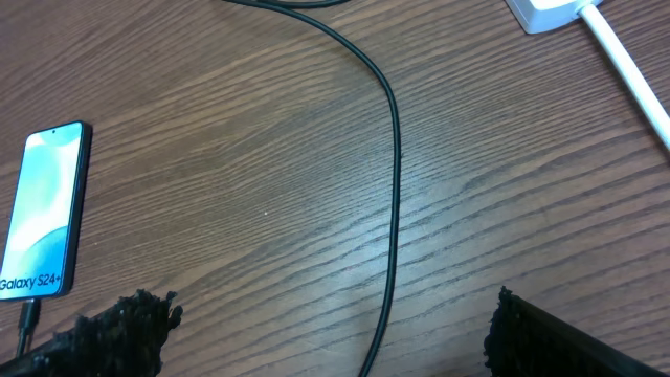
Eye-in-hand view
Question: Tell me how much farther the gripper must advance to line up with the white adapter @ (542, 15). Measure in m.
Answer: The white adapter @ (542, 15): 0.166 metres.

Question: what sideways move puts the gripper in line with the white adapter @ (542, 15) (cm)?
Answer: I'd say 13.1 centimetres right.

